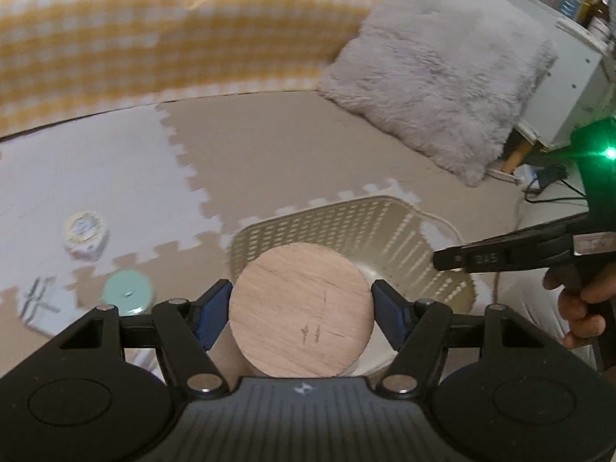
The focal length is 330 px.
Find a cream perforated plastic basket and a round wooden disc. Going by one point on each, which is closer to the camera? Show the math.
Cream perforated plastic basket: at (392, 227), depth ~ 32.2 cm
Round wooden disc: at (301, 308), depth ~ 13.3 cm
Depths: 13.3 < 32.2
Closer to the camera: round wooden disc
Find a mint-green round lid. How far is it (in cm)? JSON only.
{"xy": [129, 292], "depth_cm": 26.0}
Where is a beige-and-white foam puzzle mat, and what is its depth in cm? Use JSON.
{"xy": [259, 153], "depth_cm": 46.0}
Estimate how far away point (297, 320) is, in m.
0.130
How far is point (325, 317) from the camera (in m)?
0.131
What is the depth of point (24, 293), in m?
0.215
